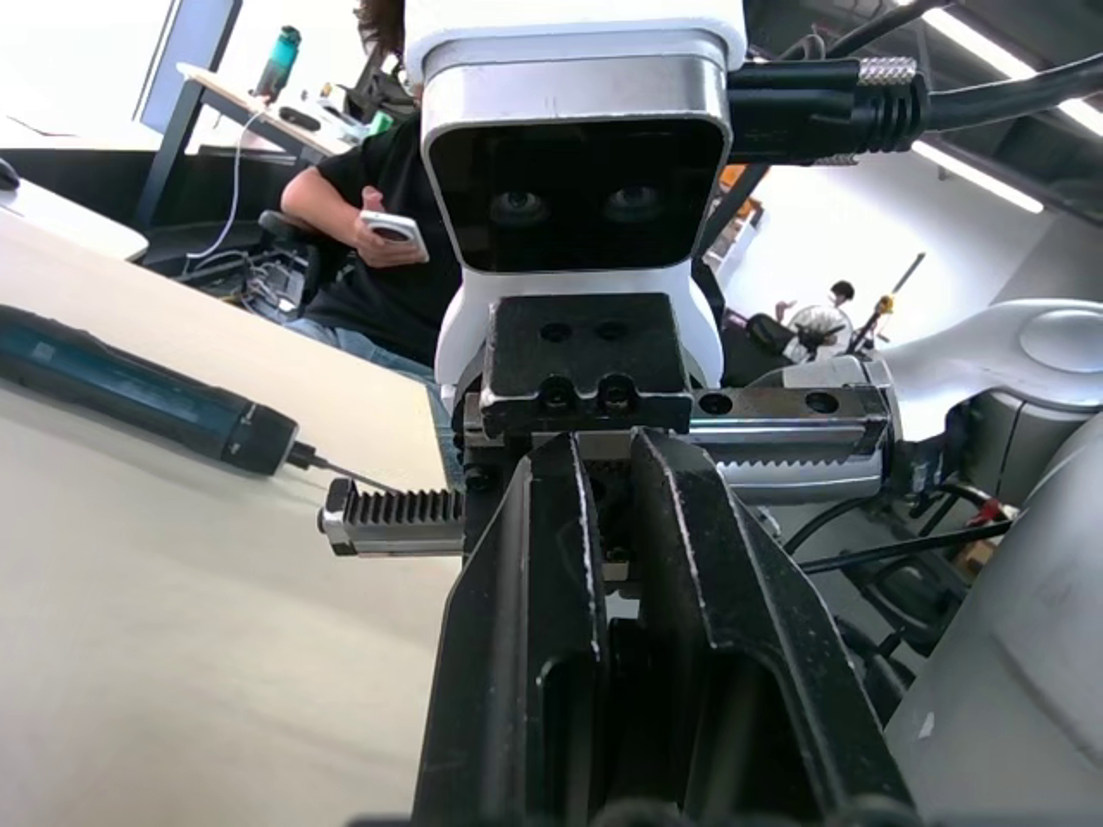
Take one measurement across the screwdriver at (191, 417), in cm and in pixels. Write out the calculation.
Real size ≈ 3.6 cm
Edges: (181, 444), (204, 385)
Size in the image = √((204 - 181)² + (444 - 385)²) = 63 px
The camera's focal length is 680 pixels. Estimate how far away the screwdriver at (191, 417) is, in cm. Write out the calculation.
Depth = focal length × real size / size in the image = 680 × 3.6 / 63 = 38.9 cm
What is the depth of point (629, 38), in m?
0.08
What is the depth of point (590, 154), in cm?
9.2
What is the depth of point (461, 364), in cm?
14.5
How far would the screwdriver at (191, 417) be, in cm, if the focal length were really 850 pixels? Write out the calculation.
Depth = focal length × real size / size in the image = 850 × 3.6 / 63 = 48.6 cm
